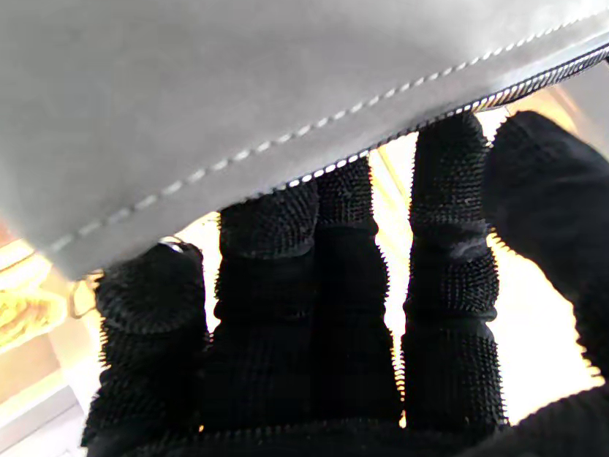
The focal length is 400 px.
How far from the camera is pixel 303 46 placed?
0.072 meters

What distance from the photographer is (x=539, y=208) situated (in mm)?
67

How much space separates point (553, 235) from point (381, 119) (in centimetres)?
3.9

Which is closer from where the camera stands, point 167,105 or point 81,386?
point 167,105

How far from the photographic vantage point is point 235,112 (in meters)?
0.070

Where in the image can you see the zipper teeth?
[535, 79]

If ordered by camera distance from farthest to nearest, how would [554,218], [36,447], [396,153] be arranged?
[396,153] → [36,447] → [554,218]

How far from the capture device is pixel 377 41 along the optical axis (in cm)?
7.8

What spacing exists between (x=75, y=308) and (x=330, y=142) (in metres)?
0.456

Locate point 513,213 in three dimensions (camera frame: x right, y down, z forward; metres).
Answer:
(0.039, -0.003, 0.070)

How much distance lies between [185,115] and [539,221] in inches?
2.46

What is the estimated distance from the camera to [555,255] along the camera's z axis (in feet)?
0.204

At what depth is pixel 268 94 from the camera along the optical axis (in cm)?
7.1

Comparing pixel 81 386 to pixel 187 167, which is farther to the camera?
pixel 81 386

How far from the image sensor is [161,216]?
0.069m

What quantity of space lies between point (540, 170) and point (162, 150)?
6.6 cm

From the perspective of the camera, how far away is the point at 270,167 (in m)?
0.074

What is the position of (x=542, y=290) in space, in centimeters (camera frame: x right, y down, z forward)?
(36.8, 9.6, 58.6)
